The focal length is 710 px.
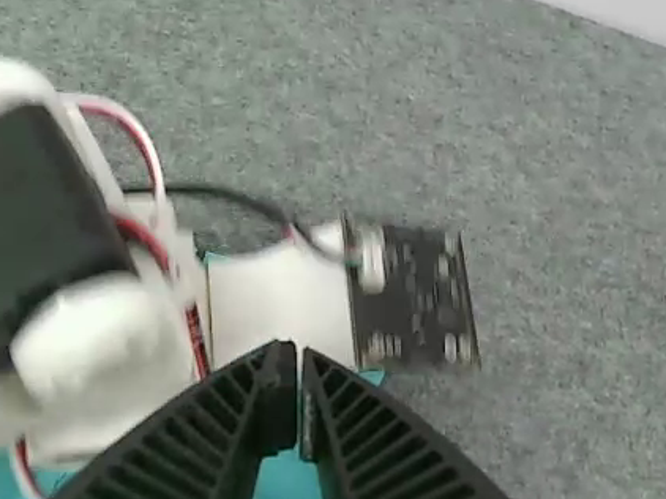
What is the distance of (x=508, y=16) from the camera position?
54.5cm

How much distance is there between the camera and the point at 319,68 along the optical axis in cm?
45.7

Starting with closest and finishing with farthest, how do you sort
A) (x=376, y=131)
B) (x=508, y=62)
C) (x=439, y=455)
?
(x=439, y=455), (x=376, y=131), (x=508, y=62)

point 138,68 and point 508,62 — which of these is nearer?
point 138,68

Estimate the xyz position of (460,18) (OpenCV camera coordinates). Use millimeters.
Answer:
(94, -171, 525)

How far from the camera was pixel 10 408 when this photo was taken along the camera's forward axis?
0.127m

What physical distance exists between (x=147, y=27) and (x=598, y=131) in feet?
1.066

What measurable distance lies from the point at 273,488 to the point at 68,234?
24.6cm

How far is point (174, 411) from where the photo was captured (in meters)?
0.107

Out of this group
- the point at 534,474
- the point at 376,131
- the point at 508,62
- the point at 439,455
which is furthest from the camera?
the point at 508,62

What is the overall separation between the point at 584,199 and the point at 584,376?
13.0 centimetres

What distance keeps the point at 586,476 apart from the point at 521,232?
0.496 ft

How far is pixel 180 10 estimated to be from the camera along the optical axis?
1.436 feet

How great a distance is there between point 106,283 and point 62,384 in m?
0.019

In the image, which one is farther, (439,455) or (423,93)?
(423,93)

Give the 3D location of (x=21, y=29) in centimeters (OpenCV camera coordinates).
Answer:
(-17.0, -12.1, 39.4)

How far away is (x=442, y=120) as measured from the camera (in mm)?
475

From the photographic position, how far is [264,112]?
1.402 ft

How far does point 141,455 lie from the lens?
0.316 ft

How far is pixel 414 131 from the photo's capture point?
1.518ft

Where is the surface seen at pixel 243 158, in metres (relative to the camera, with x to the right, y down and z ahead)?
(-0.051, -0.052, 0.409)

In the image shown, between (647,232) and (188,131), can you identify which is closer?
(188,131)

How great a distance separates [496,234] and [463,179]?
42mm
